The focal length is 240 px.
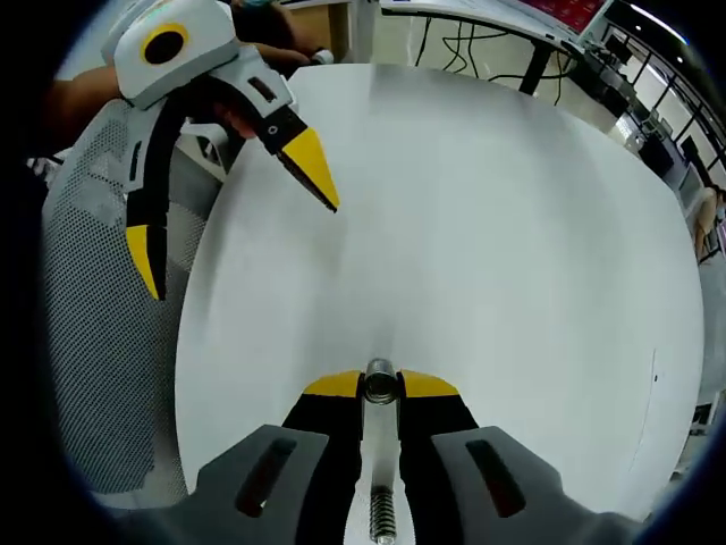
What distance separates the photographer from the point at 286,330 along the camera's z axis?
158 millimetres

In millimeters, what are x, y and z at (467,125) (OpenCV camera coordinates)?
(113, -170, 233)

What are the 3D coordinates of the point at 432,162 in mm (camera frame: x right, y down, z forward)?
(57, -101, 209)

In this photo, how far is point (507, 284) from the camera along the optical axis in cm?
16.9

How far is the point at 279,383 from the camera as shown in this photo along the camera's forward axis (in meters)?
0.145

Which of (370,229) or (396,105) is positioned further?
(396,105)

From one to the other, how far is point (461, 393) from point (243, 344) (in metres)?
0.160

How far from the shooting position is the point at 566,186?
20.7 centimetres

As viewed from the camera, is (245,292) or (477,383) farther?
(245,292)

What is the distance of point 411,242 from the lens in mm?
180

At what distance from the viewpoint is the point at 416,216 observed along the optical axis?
188mm

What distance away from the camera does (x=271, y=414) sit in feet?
0.449

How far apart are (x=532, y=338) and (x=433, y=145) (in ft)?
0.661

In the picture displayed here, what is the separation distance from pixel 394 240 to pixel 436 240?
3.3cm

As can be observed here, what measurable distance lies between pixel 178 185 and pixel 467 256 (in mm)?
284

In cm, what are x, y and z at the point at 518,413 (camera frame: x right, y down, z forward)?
(11.1, 11.0, 13.4)

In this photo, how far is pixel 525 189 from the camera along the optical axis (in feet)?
0.661

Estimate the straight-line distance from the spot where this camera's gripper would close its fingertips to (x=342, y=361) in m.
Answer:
0.036

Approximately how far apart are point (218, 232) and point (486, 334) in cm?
24.0

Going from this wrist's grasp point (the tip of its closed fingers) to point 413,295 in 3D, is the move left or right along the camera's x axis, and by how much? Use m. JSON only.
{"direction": "right", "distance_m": 0.025}

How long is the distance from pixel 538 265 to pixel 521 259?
0.019 meters

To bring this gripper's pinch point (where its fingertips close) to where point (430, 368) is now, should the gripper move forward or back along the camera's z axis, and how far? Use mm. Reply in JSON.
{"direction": "forward", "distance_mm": 24}

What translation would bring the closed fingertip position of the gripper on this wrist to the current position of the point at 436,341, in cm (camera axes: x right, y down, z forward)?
(3.9, -1.3, 3.0)

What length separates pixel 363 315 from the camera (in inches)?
6.39
